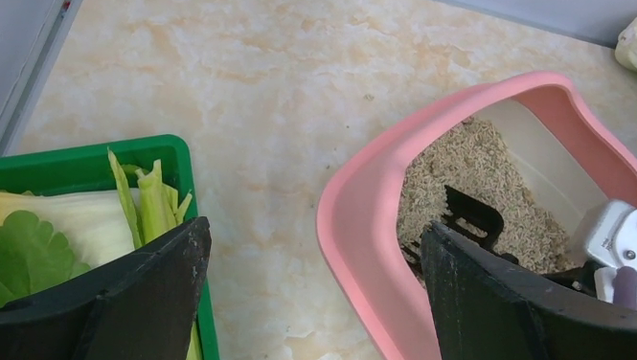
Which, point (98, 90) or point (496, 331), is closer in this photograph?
point (496, 331)

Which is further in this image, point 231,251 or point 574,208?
point 574,208

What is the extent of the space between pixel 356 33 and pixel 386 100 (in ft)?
0.316

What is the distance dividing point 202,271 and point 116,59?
0.401 meters

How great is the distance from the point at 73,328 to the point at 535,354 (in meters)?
0.078

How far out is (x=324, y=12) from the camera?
1.708 ft

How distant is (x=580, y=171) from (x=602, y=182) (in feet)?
0.073

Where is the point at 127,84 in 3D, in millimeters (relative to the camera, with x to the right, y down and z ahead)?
(-210, -105, 449)

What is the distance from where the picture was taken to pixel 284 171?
0.449 meters

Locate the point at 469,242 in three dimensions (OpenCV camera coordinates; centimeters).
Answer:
(4.3, 1.8, 12.0)

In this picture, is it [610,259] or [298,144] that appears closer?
[610,259]

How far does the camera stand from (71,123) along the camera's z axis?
425 millimetres

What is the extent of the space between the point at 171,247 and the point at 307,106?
38.0 cm

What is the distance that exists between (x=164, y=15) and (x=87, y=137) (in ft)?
0.559

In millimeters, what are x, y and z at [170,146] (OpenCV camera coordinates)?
(-134, -31, 371)

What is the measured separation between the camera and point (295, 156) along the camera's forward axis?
1.496 feet

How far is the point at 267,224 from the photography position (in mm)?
429

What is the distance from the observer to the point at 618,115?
21.67 inches

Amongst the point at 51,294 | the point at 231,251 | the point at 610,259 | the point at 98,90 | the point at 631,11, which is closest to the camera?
the point at 51,294

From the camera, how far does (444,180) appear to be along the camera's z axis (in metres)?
0.445

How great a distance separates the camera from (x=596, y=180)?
15.93 inches

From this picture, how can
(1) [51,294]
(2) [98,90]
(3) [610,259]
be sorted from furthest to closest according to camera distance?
(2) [98,90] → (3) [610,259] → (1) [51,294]

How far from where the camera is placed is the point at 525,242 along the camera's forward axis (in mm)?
459
